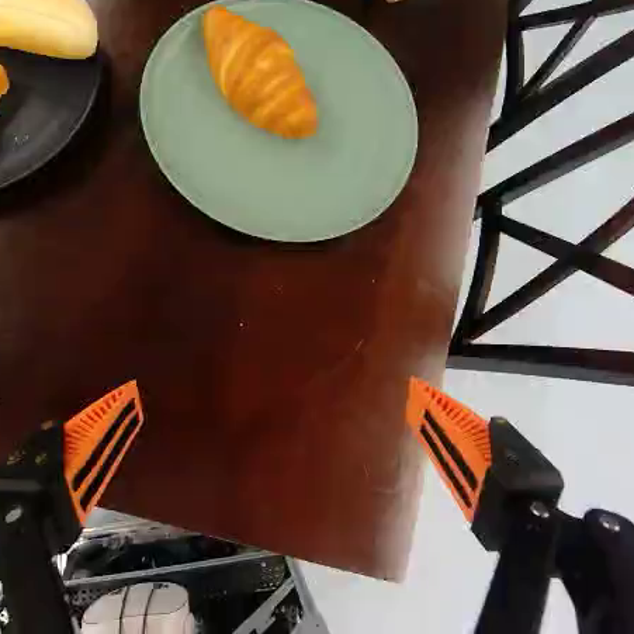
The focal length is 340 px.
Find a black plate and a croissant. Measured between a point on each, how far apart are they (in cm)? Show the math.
Black plate: pixel (72, 125), depth ≈ 28.0 cm
Croissant: pixel (260, 75), depth ≈ 28.3 cm
Difference in the image plane ≈ 16.5 cm
Depth difference = 28.3 - 28.0 = 0.3 cm
Straight-line distance = √(difference in the image plane² + depth difference²) = √(16.5² + 0.3²) = 16.5 cm
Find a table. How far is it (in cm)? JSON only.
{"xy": [232, 326], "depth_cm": 28.4}
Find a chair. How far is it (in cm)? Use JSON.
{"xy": [598, 248], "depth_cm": 45.0}
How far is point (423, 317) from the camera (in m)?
0.310
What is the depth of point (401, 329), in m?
0.305
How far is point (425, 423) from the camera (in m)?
0.158
